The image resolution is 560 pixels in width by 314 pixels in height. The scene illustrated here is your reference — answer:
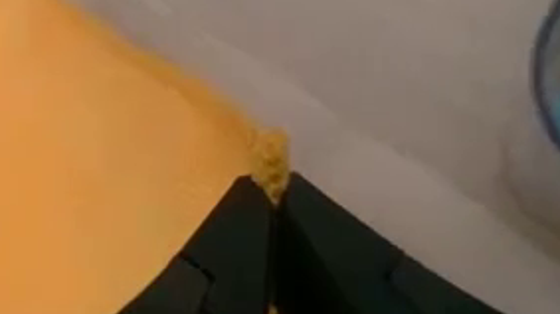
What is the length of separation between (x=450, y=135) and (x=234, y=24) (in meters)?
0.100

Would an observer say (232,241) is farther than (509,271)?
No

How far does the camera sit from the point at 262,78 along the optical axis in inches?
10.69

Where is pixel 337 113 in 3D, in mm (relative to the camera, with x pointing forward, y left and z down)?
(265, -22, -18)

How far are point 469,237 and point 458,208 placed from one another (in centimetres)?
1.1

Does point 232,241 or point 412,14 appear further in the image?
point 412,14

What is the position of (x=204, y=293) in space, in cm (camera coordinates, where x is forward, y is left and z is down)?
(6.7, 0.8, 1.4)

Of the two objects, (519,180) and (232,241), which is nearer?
(232,241)

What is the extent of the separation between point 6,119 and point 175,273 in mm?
234

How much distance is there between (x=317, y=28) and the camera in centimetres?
27.2

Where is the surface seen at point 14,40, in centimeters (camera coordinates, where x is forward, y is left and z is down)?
(28.2, 12.3, -5.4)

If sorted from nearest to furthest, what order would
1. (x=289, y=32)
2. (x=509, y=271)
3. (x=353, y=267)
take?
(x=353, y=267), (x=509, y=271), (x=289, y=32)

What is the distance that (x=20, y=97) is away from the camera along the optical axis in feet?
0.906

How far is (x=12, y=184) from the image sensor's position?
26.9cm

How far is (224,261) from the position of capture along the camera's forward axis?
0.245ft

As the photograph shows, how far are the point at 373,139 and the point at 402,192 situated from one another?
0.023 m

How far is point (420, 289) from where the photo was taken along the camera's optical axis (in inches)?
2.76

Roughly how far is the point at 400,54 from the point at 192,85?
87 millimetres

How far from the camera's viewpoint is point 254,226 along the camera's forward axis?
0.085 meters

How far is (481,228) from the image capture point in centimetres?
25.0

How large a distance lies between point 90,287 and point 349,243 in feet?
0.656

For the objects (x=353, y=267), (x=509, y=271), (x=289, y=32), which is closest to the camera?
(x=353, y=267)

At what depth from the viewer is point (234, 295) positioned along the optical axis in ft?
0.220
